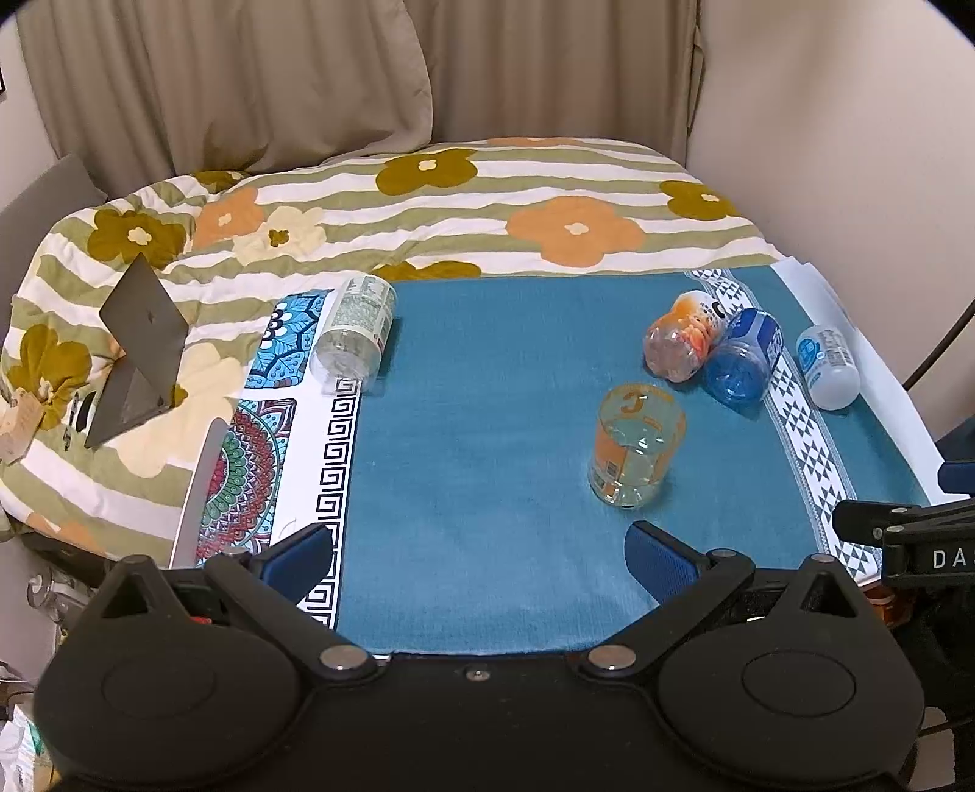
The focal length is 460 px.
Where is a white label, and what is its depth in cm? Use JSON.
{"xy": [357, 329], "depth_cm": 37.4}
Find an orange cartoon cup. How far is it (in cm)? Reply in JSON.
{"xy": [685, 340], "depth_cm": 35.6}
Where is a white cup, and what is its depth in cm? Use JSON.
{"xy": [829, 365], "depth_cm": 34.1}
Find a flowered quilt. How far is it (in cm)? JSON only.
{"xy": [426, 201], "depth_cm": 95.4}
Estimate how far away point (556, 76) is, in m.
1.006
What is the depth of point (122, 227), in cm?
85.4
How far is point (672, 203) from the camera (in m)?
0.936
